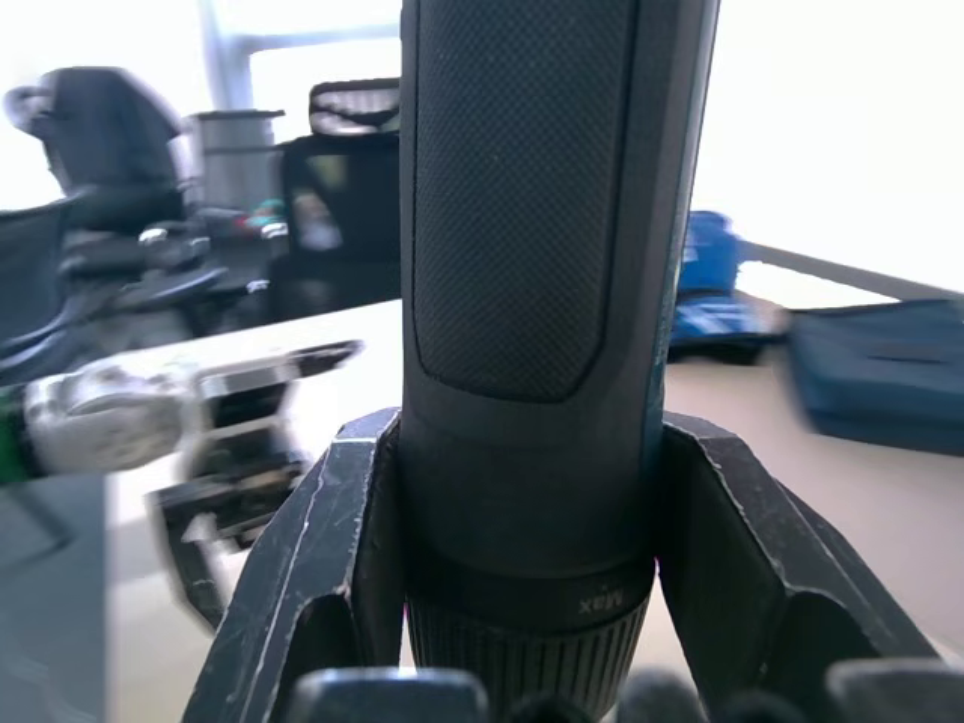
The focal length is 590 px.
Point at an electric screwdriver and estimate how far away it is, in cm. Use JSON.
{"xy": [550, 149], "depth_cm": 6.0}
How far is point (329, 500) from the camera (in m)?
0.068
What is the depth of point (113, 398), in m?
0.325
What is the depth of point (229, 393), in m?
0.293
